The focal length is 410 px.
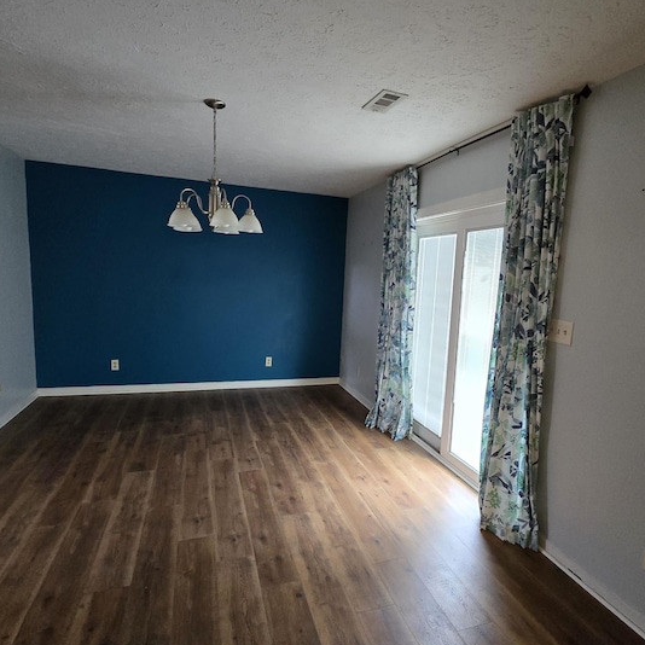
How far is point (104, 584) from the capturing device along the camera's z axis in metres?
1.94

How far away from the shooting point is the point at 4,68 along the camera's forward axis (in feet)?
7.43

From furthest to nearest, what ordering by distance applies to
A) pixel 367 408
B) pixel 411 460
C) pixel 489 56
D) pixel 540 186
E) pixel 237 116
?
pixel 367 408, pixel 411 460, pixel 237 116, pixel 540 186, pixel 489 56

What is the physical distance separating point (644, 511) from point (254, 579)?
1.82 meters

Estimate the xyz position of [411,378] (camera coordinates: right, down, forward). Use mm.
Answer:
(844, 533, 3766)

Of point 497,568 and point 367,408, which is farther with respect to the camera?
point 367,408

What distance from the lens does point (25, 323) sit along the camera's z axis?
4433mm

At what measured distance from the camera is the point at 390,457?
3.39 metres

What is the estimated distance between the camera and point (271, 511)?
8.44 feet

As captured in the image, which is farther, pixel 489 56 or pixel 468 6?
pixel 489 56

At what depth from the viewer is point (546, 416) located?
2180mm

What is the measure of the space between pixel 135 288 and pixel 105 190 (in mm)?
1101

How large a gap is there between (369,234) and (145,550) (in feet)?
12.1

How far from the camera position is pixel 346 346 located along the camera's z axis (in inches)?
215

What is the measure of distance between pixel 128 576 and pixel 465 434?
7.68 ft

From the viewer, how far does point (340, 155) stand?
348cm

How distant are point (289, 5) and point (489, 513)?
276cm

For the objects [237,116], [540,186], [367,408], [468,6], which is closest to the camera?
[468,6]

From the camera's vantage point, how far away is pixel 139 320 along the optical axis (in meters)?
4.92

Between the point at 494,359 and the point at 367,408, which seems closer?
the point at 494,359

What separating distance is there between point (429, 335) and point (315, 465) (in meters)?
1.50

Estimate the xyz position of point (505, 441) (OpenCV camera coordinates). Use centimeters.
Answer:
(108, 70, 231)

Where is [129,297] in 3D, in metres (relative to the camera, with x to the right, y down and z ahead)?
(-2.23, -0.28, 4.87)
